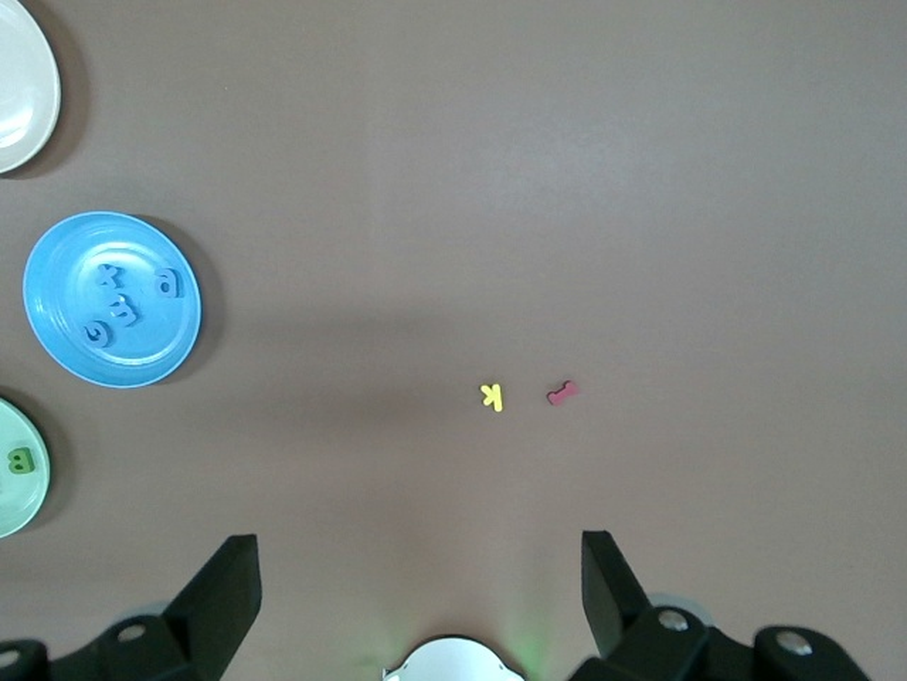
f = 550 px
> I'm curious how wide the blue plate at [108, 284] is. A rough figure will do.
around 198 millimetres
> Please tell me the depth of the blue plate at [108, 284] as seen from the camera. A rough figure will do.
around 619 millimetres
